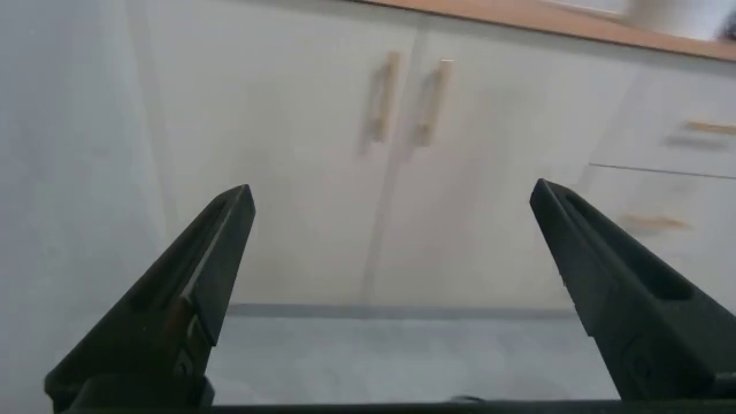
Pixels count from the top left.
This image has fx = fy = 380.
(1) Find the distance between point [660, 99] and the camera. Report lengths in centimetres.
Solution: 68.2 centimetres
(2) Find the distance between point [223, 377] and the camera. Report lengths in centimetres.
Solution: 83.6 centimetres
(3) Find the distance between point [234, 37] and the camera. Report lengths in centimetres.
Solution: 53.6 centimetres
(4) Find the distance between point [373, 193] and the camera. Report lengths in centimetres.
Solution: 73.0 centimetres
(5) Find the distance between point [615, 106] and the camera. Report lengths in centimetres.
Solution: 67.8 centimetres
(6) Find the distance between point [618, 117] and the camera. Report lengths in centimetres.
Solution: 69.4 centimetres
